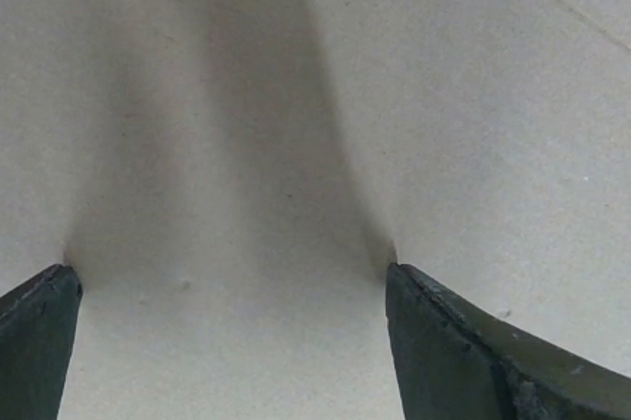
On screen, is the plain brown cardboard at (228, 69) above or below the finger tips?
Above.
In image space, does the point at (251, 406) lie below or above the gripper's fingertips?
Below.
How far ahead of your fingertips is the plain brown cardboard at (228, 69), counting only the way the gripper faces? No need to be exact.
3 cm.
